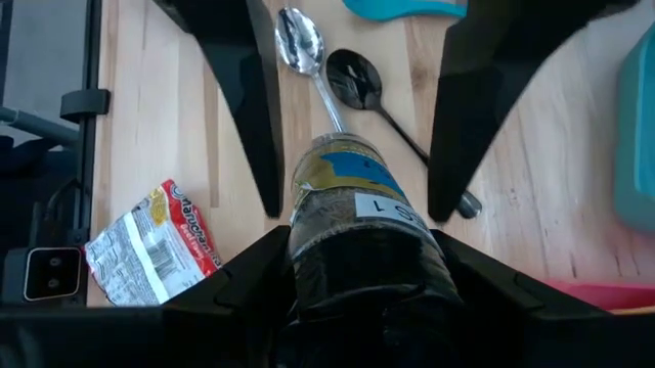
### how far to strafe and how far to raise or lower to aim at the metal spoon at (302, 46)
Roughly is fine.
Left 3 cm; up 7 cm

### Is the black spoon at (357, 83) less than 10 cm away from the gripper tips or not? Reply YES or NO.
NO

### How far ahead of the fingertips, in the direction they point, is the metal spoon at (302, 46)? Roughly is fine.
About 21 cm

